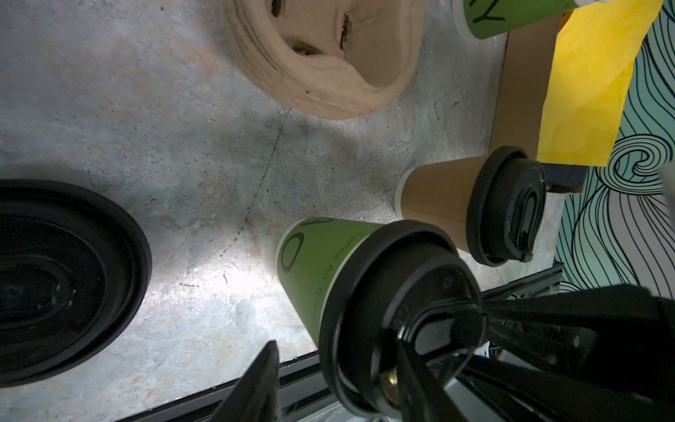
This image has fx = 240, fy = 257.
The green cup near (321, 266) has a depth from the camera of 11.1 cm.
The spot at pixel (73, 157) has a depth from the camera of 12.3 cm.
The brown cup near (437, 197) has a depth from the camera of 19.6 cm.
The spot at pixel (389, 15) has a depth from the camera of 13.6 cm.
